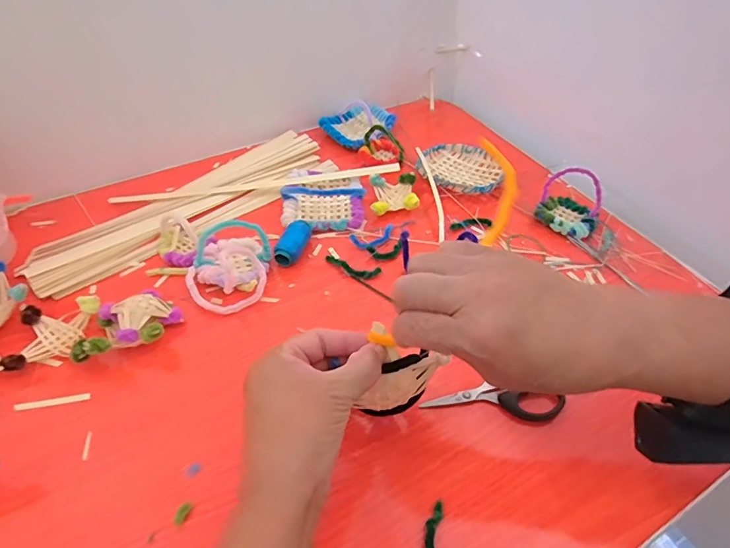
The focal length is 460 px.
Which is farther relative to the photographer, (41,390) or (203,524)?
(41,390)

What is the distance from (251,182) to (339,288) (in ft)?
0.639

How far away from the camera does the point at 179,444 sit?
354mm

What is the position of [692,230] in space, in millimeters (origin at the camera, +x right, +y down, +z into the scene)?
(360, -48, 501)

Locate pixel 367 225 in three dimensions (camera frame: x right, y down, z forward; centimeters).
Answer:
(0.3, -5.6, 53.0)

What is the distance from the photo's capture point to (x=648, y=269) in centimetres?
48.0

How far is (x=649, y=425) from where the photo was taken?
27.7 cm

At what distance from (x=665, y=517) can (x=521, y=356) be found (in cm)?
20.3

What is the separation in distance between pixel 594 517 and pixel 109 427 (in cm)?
36.8

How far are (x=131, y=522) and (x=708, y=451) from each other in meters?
0.374

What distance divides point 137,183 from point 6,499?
1.203 feet

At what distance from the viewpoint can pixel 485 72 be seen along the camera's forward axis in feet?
2.258

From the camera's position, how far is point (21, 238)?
501 mm

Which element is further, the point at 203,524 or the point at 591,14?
the point at 591,14

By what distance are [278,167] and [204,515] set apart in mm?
397

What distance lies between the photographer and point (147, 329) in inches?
15.11

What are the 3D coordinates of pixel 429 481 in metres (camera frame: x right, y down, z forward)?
(0.047, 0.152, 0.334)

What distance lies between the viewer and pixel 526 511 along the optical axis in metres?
0.322

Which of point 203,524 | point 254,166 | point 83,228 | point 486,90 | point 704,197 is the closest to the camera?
point 203,524

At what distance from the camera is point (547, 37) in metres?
0.542

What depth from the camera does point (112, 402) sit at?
1.233ft

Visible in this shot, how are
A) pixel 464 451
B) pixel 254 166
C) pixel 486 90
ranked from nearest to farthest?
pixel 464 451 < pixel 254 166 < pixel 486 90

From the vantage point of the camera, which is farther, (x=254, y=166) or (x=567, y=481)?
(x=254, y=166)
